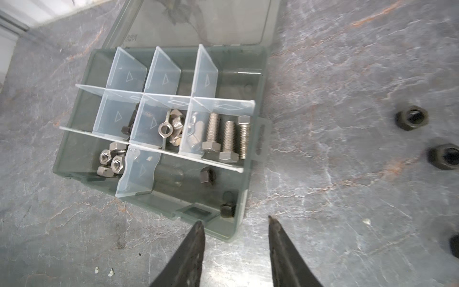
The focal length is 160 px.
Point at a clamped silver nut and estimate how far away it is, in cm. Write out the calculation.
Location: (118, 163)
Opposite edges: (118, 155), (118, 173)
Size in pixels = 173 - 155 = 18 px
Physical size: about 2.5 cm
Depth = focal length * physical size / size in pixels = 160 * 2.5 / 18 = 22.2 cm
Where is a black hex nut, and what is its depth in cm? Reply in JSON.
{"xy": [206, 174], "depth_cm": 20.0}
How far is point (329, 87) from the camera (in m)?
0.199
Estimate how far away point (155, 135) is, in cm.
23.3
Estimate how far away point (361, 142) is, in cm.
17.9
